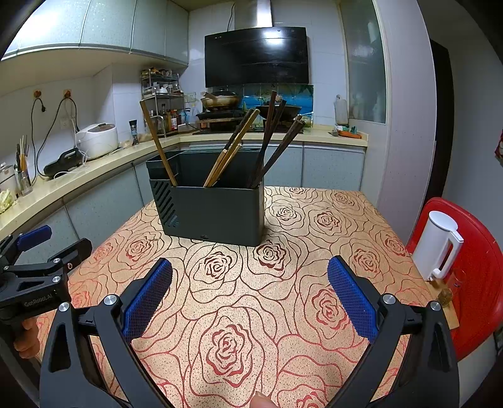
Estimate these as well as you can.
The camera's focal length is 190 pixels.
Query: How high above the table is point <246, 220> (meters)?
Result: 0.056
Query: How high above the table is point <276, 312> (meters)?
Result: 0.000
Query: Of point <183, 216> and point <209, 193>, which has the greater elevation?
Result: point <209, 193>
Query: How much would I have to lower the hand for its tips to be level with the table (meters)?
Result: 0.133
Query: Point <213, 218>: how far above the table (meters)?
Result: 0.054
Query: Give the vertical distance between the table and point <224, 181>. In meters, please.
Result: 0.108
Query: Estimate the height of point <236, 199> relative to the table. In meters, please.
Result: 0.095
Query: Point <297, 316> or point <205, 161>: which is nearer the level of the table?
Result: point <297, 316>
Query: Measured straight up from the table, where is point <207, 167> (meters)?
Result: 0.134
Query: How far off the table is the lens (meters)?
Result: 0.225
